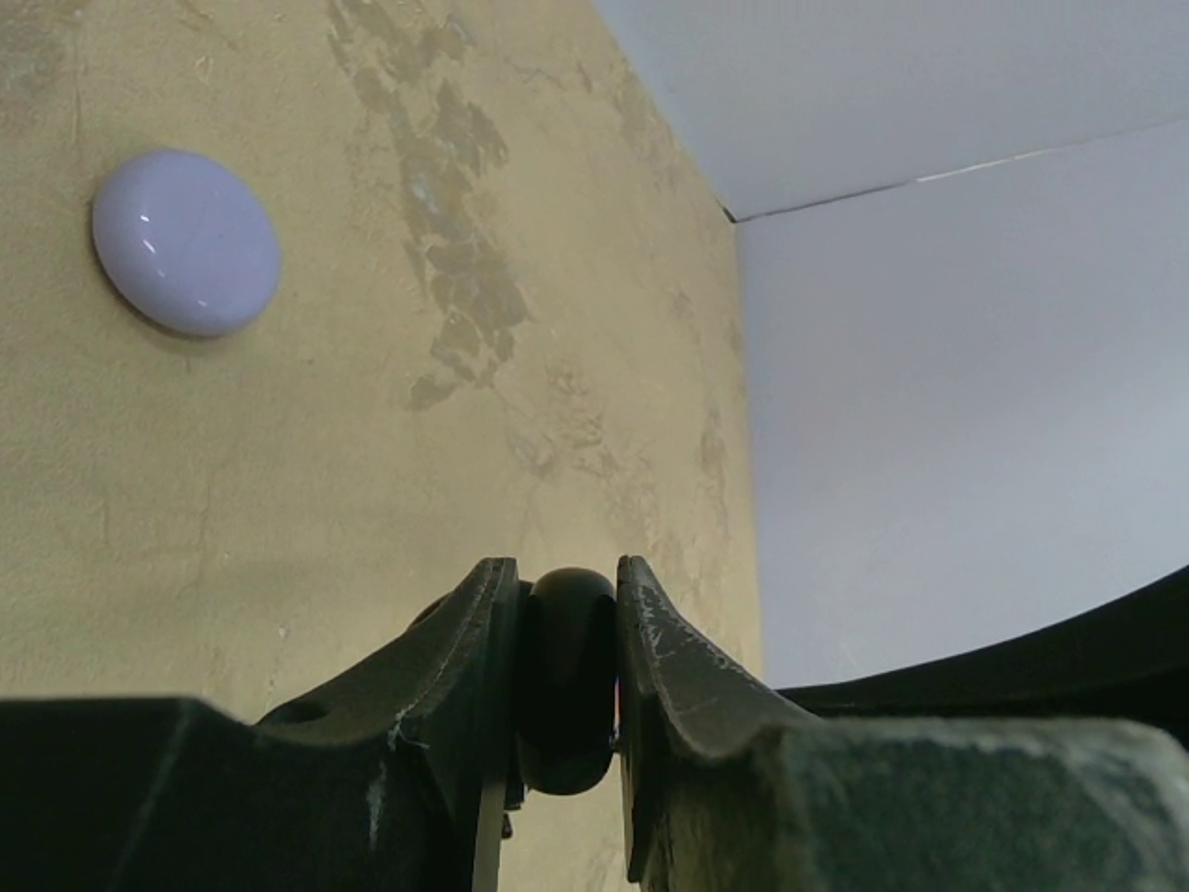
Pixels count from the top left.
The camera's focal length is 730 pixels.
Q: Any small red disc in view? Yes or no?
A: no
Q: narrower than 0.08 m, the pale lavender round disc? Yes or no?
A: yes
